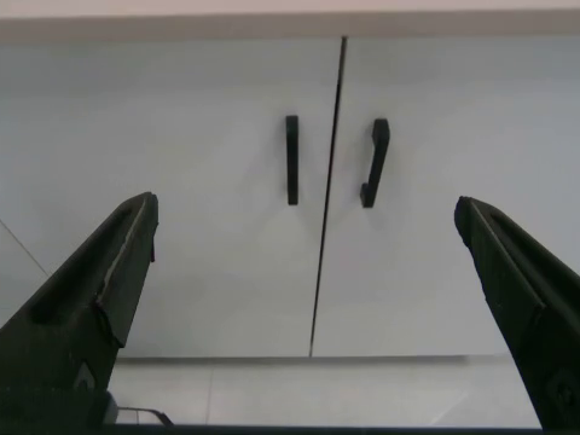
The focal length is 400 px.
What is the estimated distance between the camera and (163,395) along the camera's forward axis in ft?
2.482

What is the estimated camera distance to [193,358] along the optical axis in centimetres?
79.9

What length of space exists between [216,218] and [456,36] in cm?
29.6

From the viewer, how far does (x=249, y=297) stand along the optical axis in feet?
1.958

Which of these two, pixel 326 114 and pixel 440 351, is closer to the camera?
pixel 326 114

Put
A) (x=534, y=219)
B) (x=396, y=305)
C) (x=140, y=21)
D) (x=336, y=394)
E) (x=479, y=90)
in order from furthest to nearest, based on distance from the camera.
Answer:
(x=336, y=394) → (x=396, y=305) → (x=534, y=219) → (x=479, y=90) → (x=140, y=21)

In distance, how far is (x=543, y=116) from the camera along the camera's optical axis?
35.3 centimetres

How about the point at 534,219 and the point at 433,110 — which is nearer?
the point at 433,110

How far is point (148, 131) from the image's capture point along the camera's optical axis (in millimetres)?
356

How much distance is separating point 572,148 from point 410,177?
5.83 inches

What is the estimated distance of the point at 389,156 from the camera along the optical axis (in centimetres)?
38.9

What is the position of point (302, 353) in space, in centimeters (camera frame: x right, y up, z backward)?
(2.3, -25.2, -73.7)

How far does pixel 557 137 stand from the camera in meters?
0.370

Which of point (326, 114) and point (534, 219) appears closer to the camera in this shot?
point (326, 114)

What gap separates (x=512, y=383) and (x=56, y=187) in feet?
2.697

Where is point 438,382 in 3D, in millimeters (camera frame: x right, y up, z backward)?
(280, -313, -758)

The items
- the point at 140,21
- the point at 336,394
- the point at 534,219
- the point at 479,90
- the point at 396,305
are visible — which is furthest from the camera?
the point at 336,394

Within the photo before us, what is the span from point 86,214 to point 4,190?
83 millimetres

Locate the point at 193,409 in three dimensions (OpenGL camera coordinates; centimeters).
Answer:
(-18.2, -36.2, -74.4)

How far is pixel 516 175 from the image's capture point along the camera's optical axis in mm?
408

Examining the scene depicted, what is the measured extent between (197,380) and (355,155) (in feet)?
1.933

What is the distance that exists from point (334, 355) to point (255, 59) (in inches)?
22.96

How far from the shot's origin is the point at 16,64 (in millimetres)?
296
